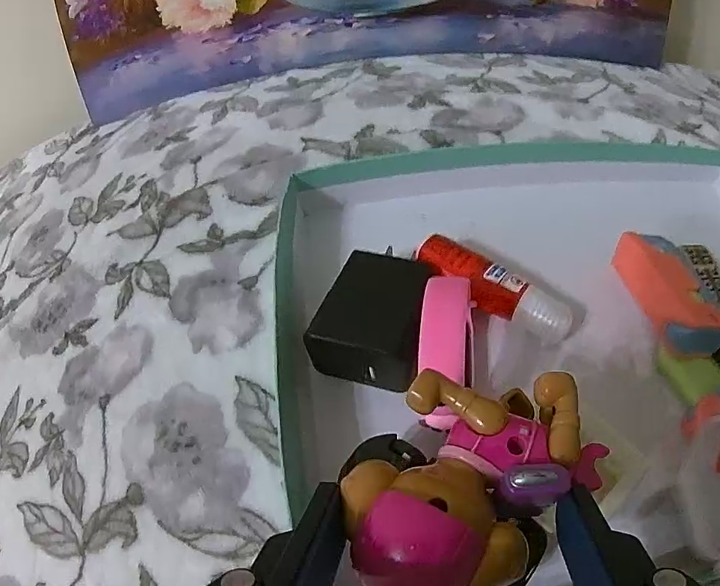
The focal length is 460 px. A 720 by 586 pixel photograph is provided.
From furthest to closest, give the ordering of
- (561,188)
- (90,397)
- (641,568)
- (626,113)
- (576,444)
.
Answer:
1. (626,113)
2. (561,188)
3. (90,397)
4. (576,444)
5. (641,568)

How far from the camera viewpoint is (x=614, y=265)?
20.6 centimetres

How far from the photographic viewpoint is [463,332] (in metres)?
0.148

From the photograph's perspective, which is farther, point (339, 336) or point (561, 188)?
point (561, 188)

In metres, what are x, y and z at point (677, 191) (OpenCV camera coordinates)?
(0.202, -0.077, 0.246)

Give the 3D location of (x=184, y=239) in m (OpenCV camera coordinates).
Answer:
(-0.111, -0.037, 0.275)

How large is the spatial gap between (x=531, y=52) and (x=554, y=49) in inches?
0.88

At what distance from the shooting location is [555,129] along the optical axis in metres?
0.296

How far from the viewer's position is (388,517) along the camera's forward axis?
9.0cm

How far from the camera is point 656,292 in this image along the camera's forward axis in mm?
172

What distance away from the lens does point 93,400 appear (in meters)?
0.218

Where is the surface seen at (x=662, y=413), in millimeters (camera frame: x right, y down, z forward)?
(132, 50, 165)

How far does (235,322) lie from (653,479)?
0.209 metres

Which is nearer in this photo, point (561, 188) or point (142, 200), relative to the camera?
point (561, 188)

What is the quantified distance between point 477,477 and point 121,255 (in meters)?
0.266

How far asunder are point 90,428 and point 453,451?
0.650 feet

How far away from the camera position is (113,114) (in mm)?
413

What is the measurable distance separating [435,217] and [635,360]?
12.9 cm

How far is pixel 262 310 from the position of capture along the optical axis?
0.760ft

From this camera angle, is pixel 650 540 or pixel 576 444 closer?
pixel 576 444

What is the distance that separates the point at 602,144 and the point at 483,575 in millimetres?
246

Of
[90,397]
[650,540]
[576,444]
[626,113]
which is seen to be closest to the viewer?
[576,444]

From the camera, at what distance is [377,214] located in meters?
0.255
